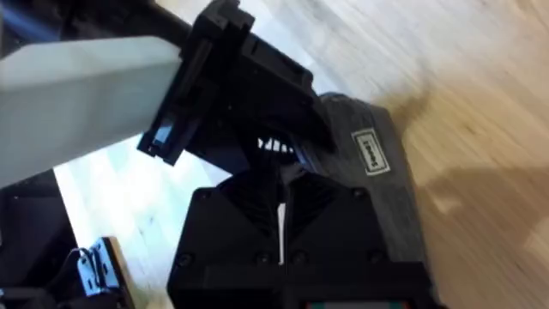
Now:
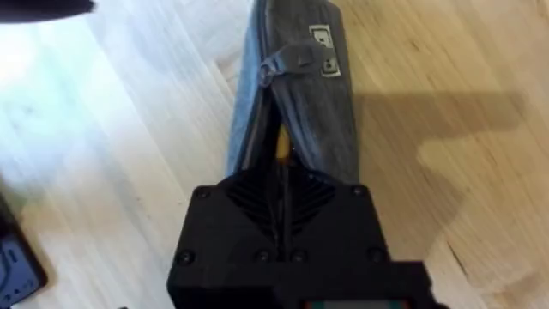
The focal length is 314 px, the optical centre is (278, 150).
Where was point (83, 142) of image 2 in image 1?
hidden
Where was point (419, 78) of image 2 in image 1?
[481, 159]
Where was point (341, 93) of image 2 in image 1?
[397, 184]
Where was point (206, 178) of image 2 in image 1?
hidden
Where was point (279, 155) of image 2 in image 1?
hidden
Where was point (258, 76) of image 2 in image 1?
hidden
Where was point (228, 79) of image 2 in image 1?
hidden
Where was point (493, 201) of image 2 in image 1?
out of view
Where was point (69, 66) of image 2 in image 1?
[180, 181]
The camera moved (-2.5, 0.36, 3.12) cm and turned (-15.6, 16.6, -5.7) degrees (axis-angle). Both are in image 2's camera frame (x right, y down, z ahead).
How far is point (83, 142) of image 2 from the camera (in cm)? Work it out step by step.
Match in image 1: hidden, so can't triangulate
Estimated depth ≈ 31.6 cm
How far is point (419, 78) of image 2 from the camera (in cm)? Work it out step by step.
Match in image 1: (481, 159)
Lens distortion: small
Corrected for the turn = (481, 159) rotated by (15.6, -16.6, 5.7) degrees = (375, 90)
Parallax in x = 375 - 419 = -44 px
Pixels from centre = 375 - 278 = 97 px
Depth = (focal length * move right - pixels from centre * move ahead) / parallax = (314 * (-2.5) - 97 * 3.12) / (-44) = (-785 - 302.64) / (-44) = -1087.64 / (-44) = 24.7 cm
